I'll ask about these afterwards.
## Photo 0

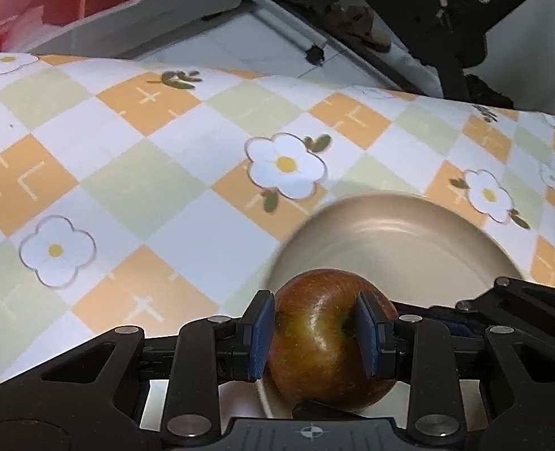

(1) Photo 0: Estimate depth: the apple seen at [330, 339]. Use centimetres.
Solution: 15.0
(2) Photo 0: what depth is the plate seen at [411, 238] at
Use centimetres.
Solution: 26.2
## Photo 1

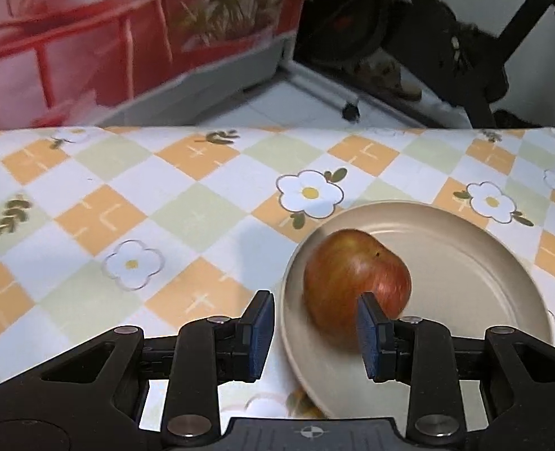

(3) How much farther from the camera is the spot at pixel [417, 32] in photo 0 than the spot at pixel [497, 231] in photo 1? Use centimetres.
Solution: 67.8
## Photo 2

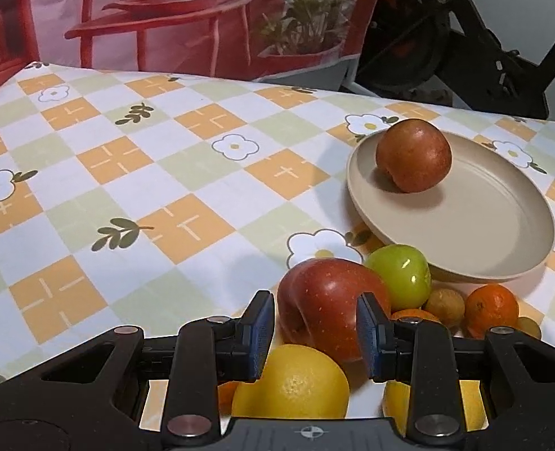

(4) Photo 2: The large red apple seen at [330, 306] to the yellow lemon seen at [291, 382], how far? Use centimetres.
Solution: 4.6
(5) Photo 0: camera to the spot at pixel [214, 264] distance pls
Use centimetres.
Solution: 22.8
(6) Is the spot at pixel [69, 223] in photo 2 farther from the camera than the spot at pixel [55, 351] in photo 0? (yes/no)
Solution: yes
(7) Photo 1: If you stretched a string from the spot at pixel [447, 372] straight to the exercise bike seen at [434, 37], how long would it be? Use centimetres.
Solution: 119.0
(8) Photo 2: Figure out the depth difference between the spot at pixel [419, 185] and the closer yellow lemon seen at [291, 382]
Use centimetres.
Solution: 15.3
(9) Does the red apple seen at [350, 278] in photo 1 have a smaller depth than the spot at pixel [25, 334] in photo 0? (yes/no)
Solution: no
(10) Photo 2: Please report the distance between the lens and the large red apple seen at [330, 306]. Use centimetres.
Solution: 20.8
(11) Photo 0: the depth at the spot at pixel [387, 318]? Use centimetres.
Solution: 12.4
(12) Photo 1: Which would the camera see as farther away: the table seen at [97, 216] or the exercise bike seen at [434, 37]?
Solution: exercise bike
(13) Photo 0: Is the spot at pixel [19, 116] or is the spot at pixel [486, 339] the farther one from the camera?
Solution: spot at pixel [19, 116]
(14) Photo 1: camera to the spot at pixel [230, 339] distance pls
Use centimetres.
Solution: 11.1
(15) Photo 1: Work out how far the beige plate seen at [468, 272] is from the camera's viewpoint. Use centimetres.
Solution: 30.3
